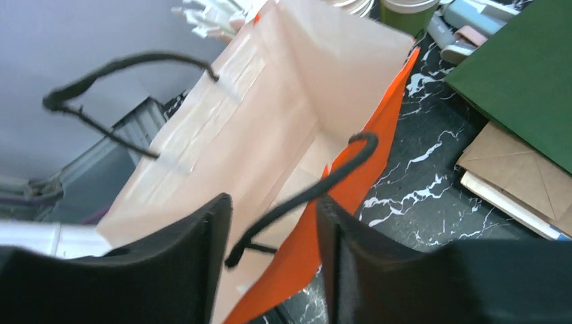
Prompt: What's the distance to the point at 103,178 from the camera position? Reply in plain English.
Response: It's roughly 539 mm from the lens.

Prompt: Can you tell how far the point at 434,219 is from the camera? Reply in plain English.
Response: The point at 434,219 sits about 388 mm away.

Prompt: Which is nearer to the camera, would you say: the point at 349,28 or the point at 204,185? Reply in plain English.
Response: I'd say the point at 349,28.

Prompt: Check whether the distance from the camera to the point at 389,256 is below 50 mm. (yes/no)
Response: yes

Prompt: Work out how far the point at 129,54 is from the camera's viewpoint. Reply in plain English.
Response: Looks like 456 mm.

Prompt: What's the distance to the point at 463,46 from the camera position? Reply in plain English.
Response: The depth is 412 mm.

